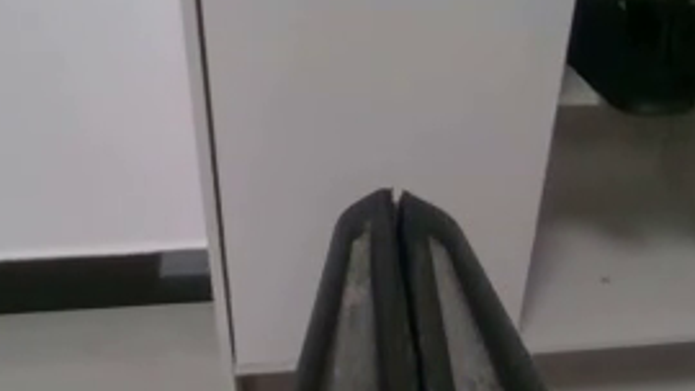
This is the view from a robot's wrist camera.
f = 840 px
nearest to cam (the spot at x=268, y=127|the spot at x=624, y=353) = spot at x=268, y=127
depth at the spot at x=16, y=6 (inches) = 31
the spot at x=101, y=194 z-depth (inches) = 36
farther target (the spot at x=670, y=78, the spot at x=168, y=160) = spot at x=168, y=160
